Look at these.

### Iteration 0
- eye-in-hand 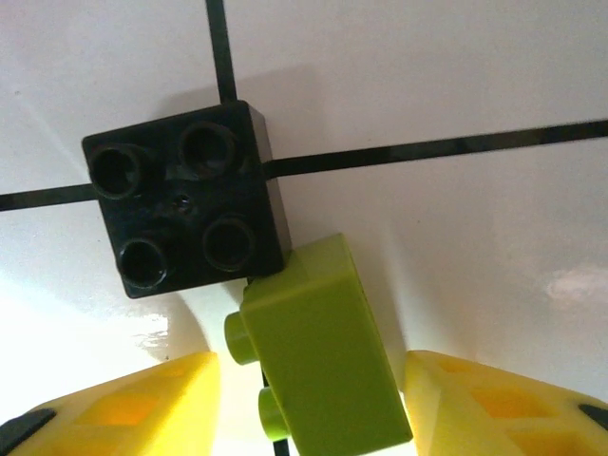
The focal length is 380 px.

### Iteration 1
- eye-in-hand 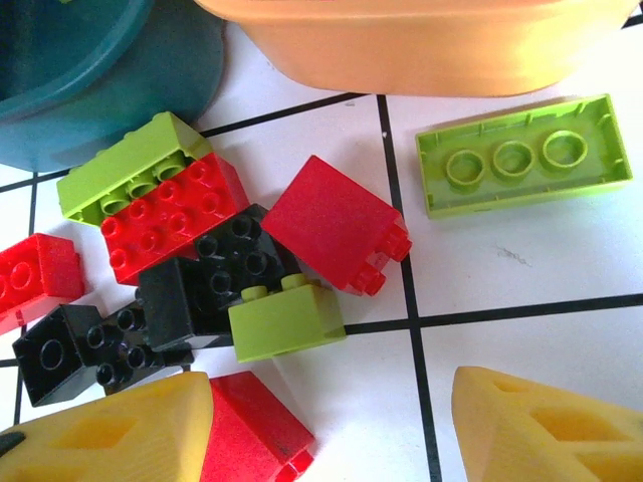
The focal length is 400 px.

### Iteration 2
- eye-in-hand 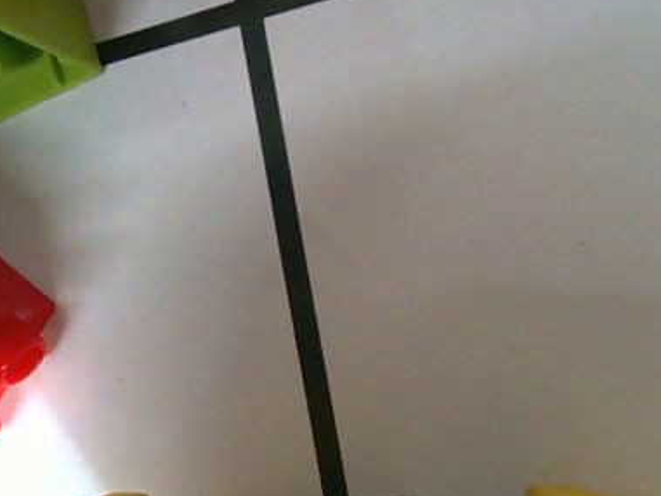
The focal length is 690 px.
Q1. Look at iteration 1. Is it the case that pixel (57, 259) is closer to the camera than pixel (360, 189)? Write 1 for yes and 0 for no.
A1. 0

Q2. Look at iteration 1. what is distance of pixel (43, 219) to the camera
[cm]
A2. 21.7 cm

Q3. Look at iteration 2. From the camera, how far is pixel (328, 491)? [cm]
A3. 10.2 cm

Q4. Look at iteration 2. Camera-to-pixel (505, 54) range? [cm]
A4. 9.7 cm

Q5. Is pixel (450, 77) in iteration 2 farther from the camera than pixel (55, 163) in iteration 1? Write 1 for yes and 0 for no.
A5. 0

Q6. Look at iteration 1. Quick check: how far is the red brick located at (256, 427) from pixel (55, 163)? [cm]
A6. 16.6 cm

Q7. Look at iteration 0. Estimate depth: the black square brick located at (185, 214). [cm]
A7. 7.1 cm

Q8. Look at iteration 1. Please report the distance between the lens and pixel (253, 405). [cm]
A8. 14.1 cm

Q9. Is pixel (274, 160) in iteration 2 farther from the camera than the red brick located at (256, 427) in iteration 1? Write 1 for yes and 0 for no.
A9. 0

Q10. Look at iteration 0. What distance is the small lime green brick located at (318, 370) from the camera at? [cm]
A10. 6.6 cm

